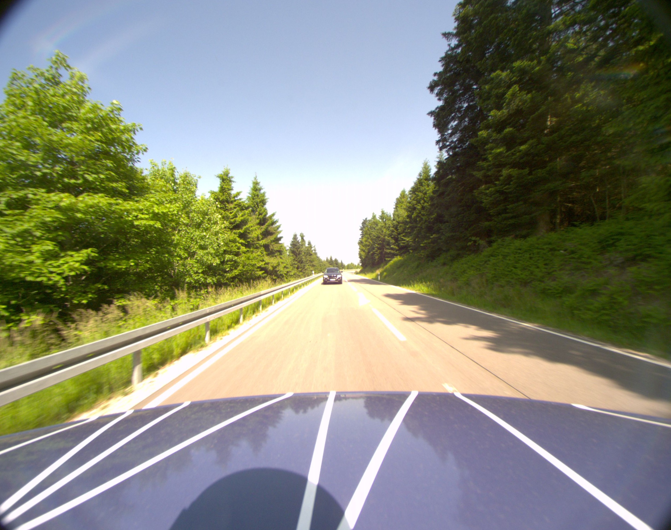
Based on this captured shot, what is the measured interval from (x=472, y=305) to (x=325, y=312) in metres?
6.21

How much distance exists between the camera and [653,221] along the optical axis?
8.93m

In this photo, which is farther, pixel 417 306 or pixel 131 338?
pixel 417 306

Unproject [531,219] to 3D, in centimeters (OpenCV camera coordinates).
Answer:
(1007, -231, 1263)

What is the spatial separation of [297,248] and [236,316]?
59513mm

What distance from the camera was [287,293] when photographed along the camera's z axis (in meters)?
15.0

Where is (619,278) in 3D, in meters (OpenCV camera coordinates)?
(8.54, 0.43, 7.38)

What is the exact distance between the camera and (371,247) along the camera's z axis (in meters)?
54.1

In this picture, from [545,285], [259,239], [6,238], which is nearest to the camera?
[6,238]

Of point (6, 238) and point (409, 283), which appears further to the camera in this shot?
point (409, 283)

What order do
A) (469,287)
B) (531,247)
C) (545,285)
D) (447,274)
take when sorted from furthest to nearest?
(447,274)
(469,287)
(531,247)
(545,285)

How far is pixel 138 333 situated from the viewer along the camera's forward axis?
4518mm

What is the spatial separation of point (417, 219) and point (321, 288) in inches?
623

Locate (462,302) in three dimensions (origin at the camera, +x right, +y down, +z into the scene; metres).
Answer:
(5.92, 1.75, 11.40)

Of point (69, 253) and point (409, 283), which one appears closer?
point (69, 253)

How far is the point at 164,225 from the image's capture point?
9840 millimetres

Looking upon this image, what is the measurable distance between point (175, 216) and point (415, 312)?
968 centimetres

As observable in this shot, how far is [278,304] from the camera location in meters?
11.9

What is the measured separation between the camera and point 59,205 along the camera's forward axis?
5.96m

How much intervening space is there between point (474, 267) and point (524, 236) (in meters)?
2.87

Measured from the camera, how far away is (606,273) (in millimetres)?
7810

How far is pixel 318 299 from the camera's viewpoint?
1338cm

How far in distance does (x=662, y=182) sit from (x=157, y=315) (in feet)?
49.3
